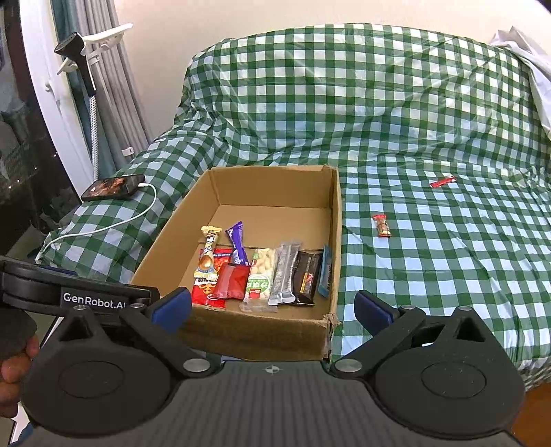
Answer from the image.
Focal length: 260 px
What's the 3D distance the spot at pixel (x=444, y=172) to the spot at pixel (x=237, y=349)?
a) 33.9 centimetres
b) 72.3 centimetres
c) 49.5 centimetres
b)
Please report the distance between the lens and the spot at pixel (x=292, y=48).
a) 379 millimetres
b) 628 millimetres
b)
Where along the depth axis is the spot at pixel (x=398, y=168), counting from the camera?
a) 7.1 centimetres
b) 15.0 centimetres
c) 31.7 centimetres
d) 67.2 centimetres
d)
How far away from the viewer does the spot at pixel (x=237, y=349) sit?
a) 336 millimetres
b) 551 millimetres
a)
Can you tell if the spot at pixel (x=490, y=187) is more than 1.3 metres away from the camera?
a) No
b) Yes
a)
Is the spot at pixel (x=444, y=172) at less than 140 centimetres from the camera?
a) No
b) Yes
b)
